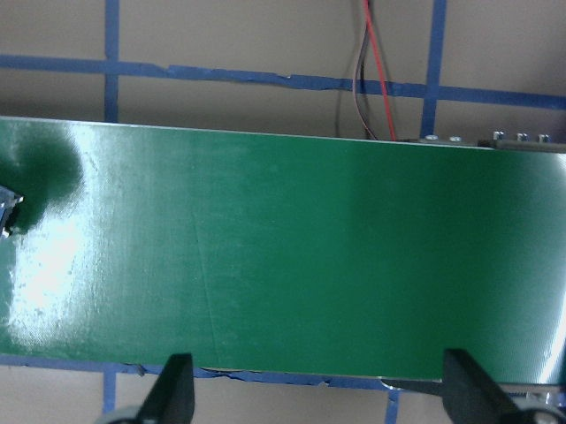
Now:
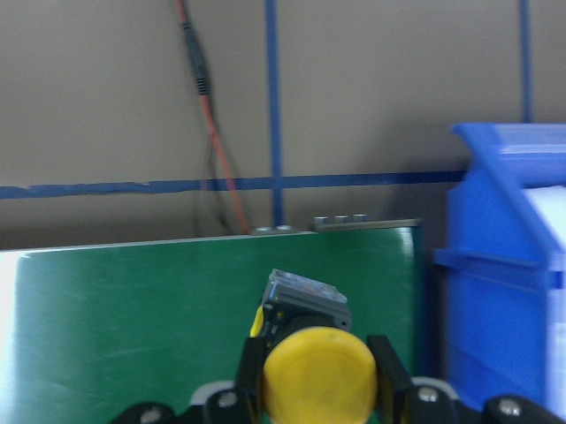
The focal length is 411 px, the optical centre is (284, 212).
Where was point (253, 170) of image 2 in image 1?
[407, 74]
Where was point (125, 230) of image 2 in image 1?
[261, 125]
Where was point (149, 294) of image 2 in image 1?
[301, 192]
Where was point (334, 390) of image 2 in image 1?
out of view
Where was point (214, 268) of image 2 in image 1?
[374, 173]
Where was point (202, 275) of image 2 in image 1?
[360, 179]
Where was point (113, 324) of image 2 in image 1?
[262, 218]
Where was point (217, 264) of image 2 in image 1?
[379, 170]
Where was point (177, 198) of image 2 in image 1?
[320, 97]
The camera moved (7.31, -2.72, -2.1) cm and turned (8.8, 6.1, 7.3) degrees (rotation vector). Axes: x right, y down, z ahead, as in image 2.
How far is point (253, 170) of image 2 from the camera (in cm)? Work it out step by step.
Match in image 1: (407, 74)
Lens distortion: small
With the camera's turn undone = (407, 74) rotated by (-8.8, -6.1, -7.3) degrees = (343, 133)
Parallax in x = 343 - 253 = 90 px
Pixels from centre = 343 - 284 = 59 px
Depth = (focal length * move right - pixels from centre * move ahead) / parallax = (411 * 7.31 - 59 * (-2.1)) / 90 = (3004.41 - (-123.9)) / 90 = 3128.31 / 90 = 34.8 cm
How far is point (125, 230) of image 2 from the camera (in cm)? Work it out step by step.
Match in image 1: (261, 125)
Lens distortion: small
With the camera's turn undone = (261, 125) rotated by (-8.8, -6.1, -7.3) degrees = (211, 195)
Parallax in x = 211 - 125 = 86 px
Pixels from centre = 211 - 284 = -73 px
Depth = (focal length * move right - pixels from centre * move ahead) / parallax = (411 * 7.31 - (-73) * (-2.1)) / 86 = (3004.41 - 153.3) / 86 = 2851.11 / 86 = 33.2 cm
